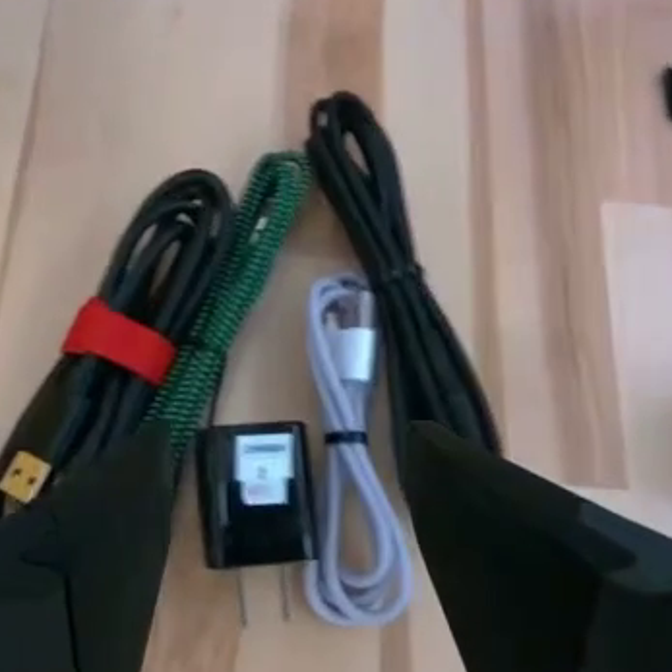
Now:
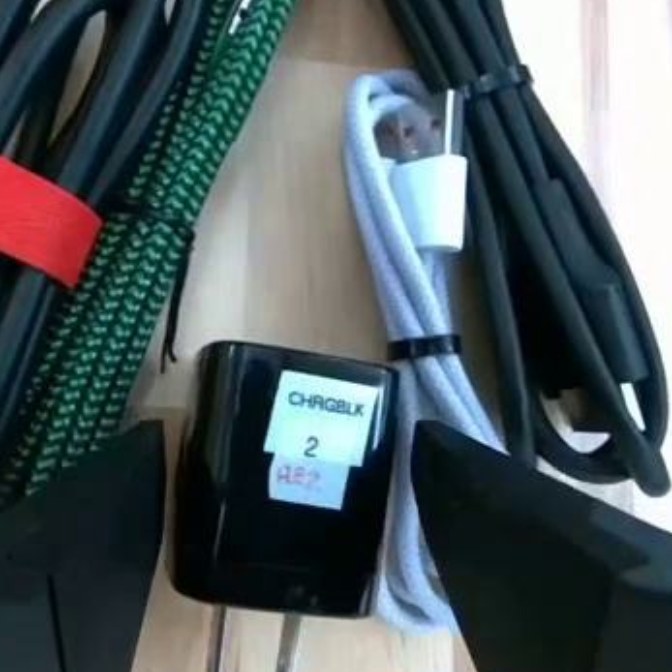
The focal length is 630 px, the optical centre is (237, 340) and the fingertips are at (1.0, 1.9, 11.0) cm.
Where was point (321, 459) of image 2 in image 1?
[269, 479]
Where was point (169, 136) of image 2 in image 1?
[214, 303]
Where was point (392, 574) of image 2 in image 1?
[320, 579]
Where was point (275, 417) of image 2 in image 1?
[239, 460]
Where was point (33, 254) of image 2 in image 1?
[138, 367]
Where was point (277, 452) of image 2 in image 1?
[244, 479]
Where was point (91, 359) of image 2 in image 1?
[168, 426]
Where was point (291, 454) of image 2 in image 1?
[251, 479]
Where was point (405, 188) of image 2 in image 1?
[338, 345]
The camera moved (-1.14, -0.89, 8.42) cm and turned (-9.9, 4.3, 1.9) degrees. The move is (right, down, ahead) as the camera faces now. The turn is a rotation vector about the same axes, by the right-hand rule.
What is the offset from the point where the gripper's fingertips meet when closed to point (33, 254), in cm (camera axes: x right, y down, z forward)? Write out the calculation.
Same point in image 1: (138, 367)
Lens distortion: small
With the camera's turn undone = (138, 367) rotated by (9.9, -4.3, -1.9) degrees = (87, 261)
Disparity in x = 87 − 33 = 54 px
Pixels from centre = 87 − 237 = -150 px
Depth = (focal length × move right − pixels from centre × move ahead) ÷ disparity = (630 × (-1.14) − (-150) × 8.42) ÷ 54 = (-718.2 − (-1263)) ÷ 54 = 544.8 ÷ 54 = 10.1 cm
Right of the camera = (x − centre x) × depth ÷ focal length = (33 − 237) × 10.1 ÷ 630 = -3.3 cm
Down from the camera = (y − centre y) × depth ÷ focal length = (254 − 340) × 10.1 ÷ 630 = -1.4 cm
From the fingertips = (right, down, depth) − fingertips = (-3.3, -1.4, 10.1) − (1.0, 1.9, 11.0) = (-4.3, -3.3, -0.9) cm
Would the fingertips close on that exact spot? no
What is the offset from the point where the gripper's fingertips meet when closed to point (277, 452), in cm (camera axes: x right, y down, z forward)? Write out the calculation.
Same point in image 1: (244, 479)
Lens distortion: small
With the camera's turn undone = (244, 479) rotated by (9.9, -4.3, -1.9) degrees = (200, 369)
Disparity in y = 369 − 452 = -83 px
Pixels from centre = 369 − 340 = 29 px
Depth = (focal length × move down − pixels from centre × move ahead) ÷ disparity = (630 × (-0.89) − 29 × 8.42) ÷ (-83) = (-560.7 − 244.18) ÷ (-83) = -804.88 ÷ (-83) = 9.7 cm
Right of the camera = (x − centre x) × depth ÷ focal length = (277 − 237) × 9.7 ÷ 630 = 0.6 cm
Down from the camera = (y − centre y) × depth ÷ focal length = (452 − 340) × 9.7 ÷ 630 = 1.7 cm
From the fingertips = (right, down, depth) − fingertips = (0.6, 1.7, 9.7) − (1.0, 1.9, 11.0) = (-0.4, -0.2, -1.3) cm
Would the fingertips close on that exact spot? yes
